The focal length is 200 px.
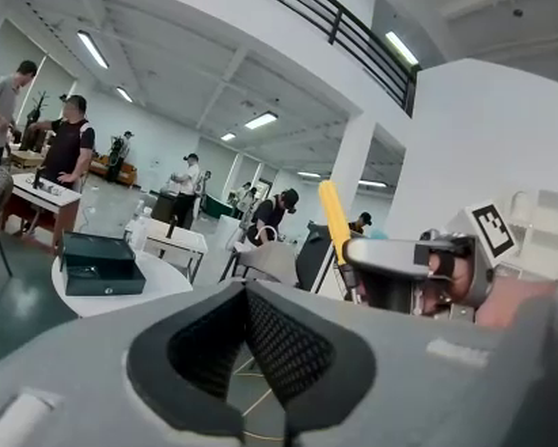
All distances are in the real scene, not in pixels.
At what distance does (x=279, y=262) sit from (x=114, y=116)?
5540mm

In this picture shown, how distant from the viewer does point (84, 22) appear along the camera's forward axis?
1.25m

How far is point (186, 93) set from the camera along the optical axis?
11.391 ft

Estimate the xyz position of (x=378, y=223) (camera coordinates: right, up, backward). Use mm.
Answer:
(2513, -57, -5108)

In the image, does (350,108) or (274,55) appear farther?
(350,108)

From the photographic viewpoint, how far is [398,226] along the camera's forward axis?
2.56 meters

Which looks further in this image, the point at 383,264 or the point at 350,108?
the point at 350,108

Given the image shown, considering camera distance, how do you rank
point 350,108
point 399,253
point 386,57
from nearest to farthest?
point 399,253 → point 350,108 → point 386,57

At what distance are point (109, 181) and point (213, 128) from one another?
10.876 feet

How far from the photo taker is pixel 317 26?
66.75 inches

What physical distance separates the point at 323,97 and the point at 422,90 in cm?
157.0

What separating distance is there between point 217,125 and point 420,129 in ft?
13.66

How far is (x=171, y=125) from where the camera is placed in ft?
14.53

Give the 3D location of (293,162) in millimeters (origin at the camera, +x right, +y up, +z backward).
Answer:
(411, 1566, -5154)

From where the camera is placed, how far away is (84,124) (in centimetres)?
127.9

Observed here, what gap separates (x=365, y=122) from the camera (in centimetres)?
212.6

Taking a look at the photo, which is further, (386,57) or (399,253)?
(386,57)

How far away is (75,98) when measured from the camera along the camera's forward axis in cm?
113.8

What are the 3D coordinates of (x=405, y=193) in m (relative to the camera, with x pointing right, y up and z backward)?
(1.682, 0.339, -2.551)

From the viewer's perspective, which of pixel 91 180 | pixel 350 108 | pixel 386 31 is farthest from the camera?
pixel 91 180

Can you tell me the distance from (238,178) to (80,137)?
3.65m

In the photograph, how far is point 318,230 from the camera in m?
1.67

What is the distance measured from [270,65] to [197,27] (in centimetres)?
101.5
